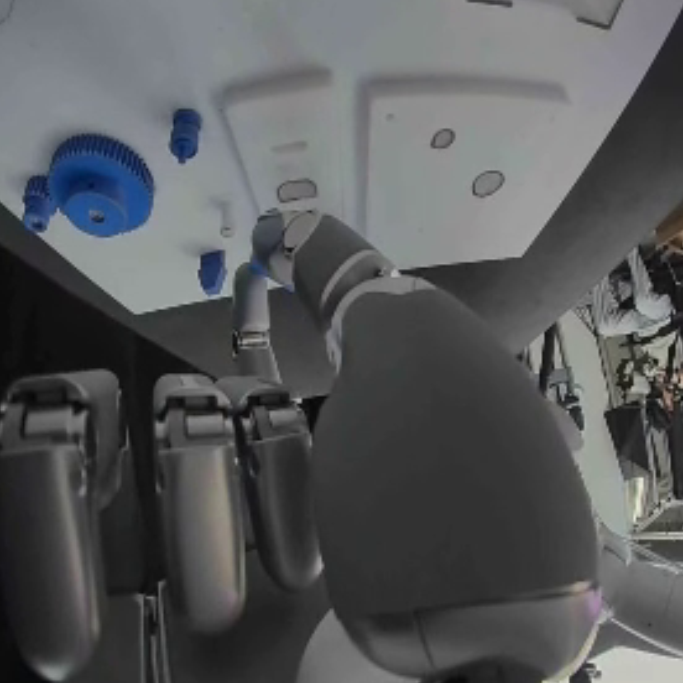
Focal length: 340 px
the point at (x=565, y=186) distance to camera ... 20.7 centimeters.
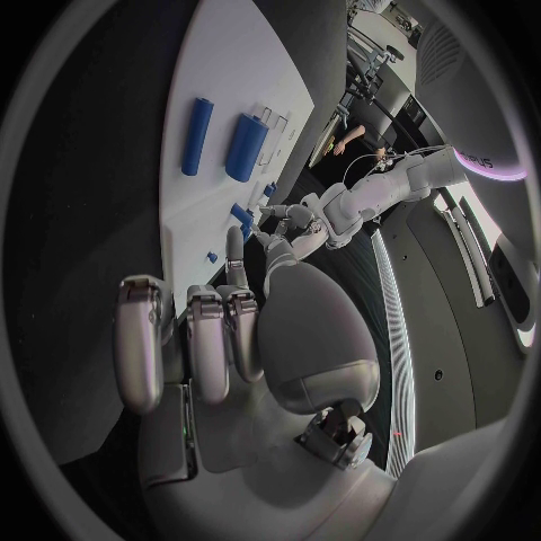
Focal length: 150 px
the rod located at (x=197, y=135) distance to camera ... 9.2 centimeters.
